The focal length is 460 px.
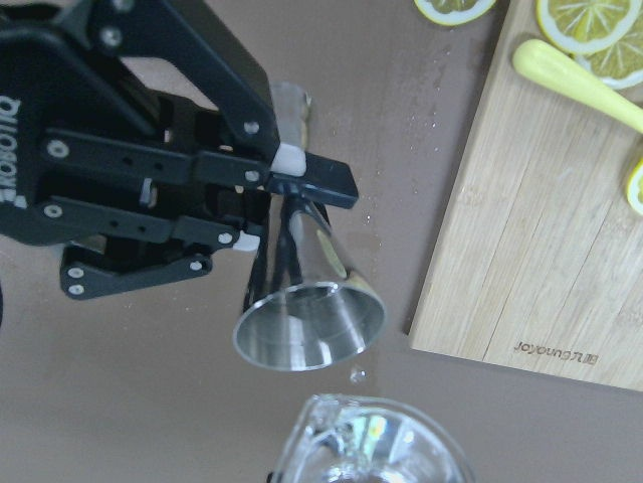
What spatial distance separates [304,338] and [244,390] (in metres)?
0.327

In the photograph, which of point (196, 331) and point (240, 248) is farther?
point (196, 331)

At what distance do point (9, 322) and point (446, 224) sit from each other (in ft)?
1.362

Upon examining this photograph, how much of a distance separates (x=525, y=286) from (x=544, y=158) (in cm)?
10.3

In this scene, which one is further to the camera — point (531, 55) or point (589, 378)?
point (589, 378)

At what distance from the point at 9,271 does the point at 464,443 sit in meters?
0.462

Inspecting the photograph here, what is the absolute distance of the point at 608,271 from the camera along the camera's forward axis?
35.5 centimetres

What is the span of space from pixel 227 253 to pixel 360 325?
0.256m

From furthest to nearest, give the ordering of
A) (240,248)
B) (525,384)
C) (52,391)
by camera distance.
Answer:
1. (52,391)
2. (525,384)
3. (240,248)

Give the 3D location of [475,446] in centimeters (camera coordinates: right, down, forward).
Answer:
(15.3, 20.7, 46.6)

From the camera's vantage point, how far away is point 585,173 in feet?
1.065

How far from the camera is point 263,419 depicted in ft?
1.550

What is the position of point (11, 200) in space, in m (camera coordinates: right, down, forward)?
(-0.098, -0.012, 0.146)

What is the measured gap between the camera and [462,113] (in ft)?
1.085

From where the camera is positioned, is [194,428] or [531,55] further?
[194,428]

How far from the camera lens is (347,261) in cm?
14.9

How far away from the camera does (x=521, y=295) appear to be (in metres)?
0.370

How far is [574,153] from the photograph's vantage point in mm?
319

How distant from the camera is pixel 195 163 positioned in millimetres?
147

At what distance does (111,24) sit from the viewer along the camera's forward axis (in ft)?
0.380

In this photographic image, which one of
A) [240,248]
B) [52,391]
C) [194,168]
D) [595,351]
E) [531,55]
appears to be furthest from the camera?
[52,391]

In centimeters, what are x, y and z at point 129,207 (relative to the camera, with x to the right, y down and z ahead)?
(-6.5, -1.1, 15.5)

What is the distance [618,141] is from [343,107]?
189 millimetres
